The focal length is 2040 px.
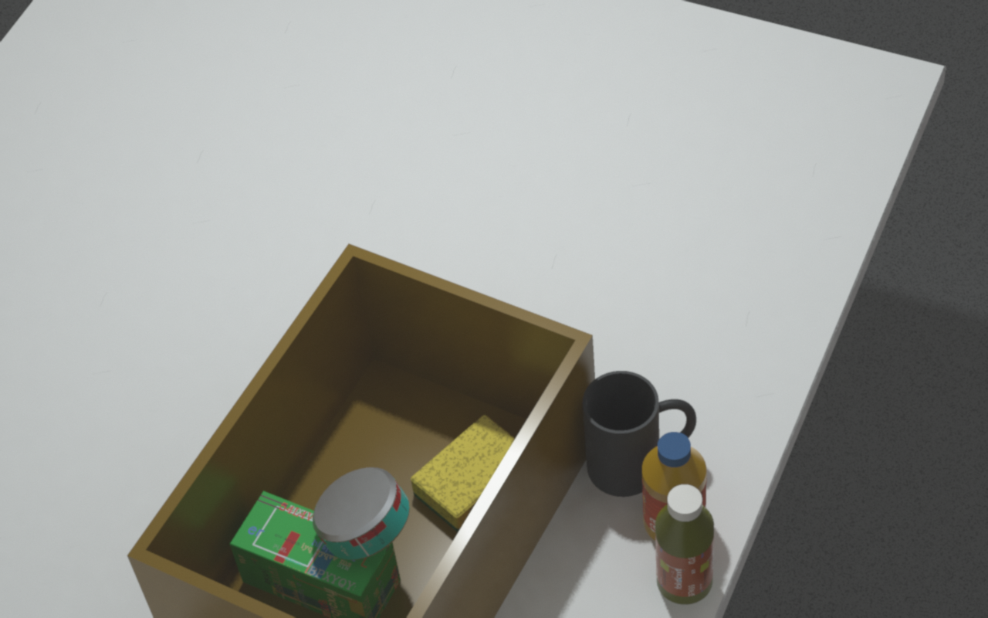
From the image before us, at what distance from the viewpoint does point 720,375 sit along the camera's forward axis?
2.033 meters

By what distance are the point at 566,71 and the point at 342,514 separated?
69.2 cm

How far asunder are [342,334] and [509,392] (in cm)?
17.3

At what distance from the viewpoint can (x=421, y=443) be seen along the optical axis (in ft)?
6.581

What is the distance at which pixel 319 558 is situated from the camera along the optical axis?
185.2cm

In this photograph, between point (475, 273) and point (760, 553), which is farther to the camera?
point (760, 553)

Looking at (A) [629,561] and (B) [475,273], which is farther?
(B) [475,273]

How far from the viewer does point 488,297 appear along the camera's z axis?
1.898 metres

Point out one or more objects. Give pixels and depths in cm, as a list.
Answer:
- bottle (685, 547): 180.1 cm
- can (360, 514): 181.3 cm

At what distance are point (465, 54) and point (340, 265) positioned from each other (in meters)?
0.480

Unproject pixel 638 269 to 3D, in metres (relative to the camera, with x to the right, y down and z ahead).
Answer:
(0.151, -0.041, 2.121)

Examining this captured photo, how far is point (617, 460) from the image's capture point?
1905 mm

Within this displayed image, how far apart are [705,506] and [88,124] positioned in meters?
0.864

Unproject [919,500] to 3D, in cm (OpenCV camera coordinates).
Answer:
(55.6, 24.9, 266.3)

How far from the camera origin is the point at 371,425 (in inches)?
79.66

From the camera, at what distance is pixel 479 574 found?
180.2 centimetres

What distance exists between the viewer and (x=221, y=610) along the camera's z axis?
1.746m
